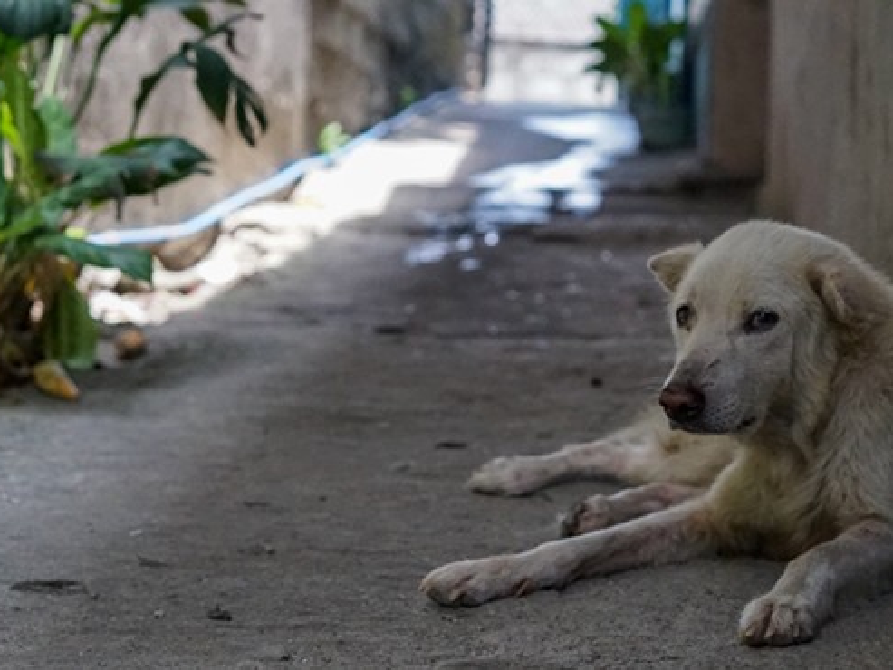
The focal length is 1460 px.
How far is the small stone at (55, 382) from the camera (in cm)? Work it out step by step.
Endpoints: (43, 360), (72, 400)
Actual size ≈ 14.7 cm
Size in the image = √((72 − 43)² + (400 − 360)²) = 49 px
Distance from the camera = focal length × actual size / size in the image = 1460 × 14.7 / 49 = 438.0 cm
